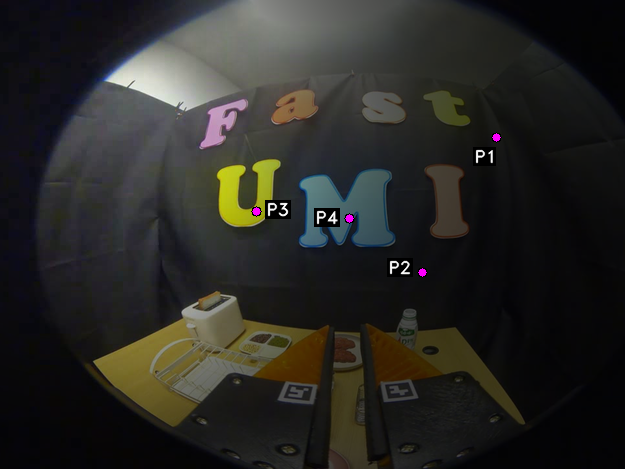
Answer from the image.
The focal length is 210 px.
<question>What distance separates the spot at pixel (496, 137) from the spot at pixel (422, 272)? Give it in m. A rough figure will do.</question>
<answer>0.75</answer>
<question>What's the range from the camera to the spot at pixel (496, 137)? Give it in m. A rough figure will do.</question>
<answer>0.55</answer>
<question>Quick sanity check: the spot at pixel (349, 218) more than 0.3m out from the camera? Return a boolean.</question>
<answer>true</answer>
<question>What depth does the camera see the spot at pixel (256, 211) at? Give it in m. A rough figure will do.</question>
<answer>0.81</answer>
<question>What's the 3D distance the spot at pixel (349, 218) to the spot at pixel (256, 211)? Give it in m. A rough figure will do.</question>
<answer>0.36</answer>
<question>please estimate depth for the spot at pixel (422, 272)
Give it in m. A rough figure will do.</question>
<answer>0.64</answer>
